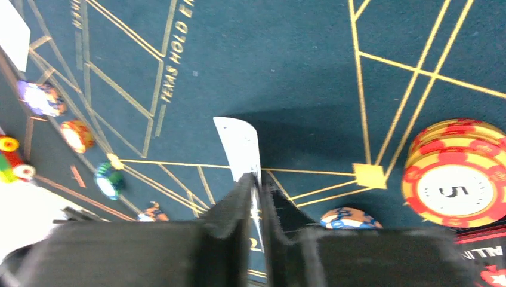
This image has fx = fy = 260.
1. Give the along-axis distance from the fingertip plane to the orange-striped chip at (76, 134). Measure in inches. Digits only.
5.5
